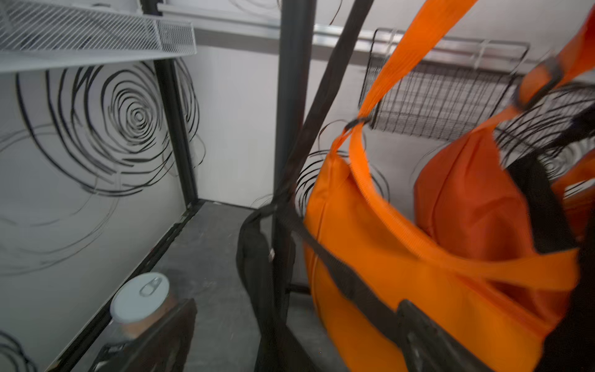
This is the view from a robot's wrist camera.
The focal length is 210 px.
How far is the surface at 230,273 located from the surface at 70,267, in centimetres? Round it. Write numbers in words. twenty-six centimetres
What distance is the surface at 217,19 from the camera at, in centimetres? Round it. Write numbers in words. forty-one centimetres
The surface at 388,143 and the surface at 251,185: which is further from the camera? the surface at 251,185
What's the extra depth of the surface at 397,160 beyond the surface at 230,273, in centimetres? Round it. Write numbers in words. nine centimetres
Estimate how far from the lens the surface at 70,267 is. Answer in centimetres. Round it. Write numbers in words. thirty-four centimetres
